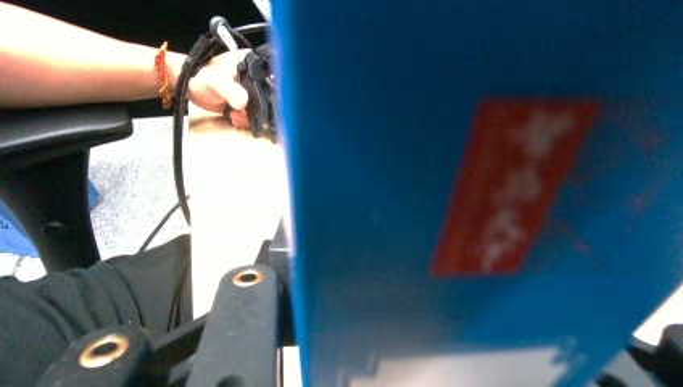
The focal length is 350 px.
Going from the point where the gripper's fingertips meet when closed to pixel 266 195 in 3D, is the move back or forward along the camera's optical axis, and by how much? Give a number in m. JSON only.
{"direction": "forward", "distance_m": 0.247}

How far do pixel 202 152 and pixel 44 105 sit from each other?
0.527ft

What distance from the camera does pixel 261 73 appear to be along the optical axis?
35.9 centimetres

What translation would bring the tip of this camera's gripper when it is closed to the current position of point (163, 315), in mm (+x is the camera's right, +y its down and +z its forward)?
(-164, 100, 192)

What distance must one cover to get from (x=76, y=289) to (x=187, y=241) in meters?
0.10

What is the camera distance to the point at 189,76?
37.1cm

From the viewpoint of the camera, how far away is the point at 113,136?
38.0 centimetres

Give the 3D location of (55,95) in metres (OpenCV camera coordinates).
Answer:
(-0.290, -0.099, 0.353)

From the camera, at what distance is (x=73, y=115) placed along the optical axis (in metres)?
0.37

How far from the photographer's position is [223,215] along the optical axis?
33.7 cm

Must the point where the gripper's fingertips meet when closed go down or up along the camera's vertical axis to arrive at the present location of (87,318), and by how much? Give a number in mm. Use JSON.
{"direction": "down", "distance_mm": 98}

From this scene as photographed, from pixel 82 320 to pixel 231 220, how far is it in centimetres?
14.3

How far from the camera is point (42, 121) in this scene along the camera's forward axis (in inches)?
14.00

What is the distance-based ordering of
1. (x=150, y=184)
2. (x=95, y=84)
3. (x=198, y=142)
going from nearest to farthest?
(x=95, y=84) → (x=198, y=142) → (x=150, y=184)

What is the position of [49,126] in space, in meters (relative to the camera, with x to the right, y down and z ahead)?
(-0.295, -0.067, 0.351)

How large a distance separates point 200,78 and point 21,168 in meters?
0.20

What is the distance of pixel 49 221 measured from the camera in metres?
0.40

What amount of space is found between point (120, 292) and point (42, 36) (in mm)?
249

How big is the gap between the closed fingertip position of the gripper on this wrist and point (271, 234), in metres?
0.22

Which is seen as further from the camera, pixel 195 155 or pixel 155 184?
pixel 155 184

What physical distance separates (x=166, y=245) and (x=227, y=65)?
0.661 ft

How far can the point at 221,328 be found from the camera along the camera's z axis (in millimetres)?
61

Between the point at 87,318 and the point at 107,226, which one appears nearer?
the point at 87,318

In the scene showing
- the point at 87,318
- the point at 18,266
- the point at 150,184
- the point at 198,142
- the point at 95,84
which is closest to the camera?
the point at 87,318

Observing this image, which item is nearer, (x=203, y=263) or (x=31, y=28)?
(x=203, y=263)

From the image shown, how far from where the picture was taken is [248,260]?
0.30m

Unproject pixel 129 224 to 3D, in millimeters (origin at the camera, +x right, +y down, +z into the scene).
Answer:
(-682, 102, 1124)
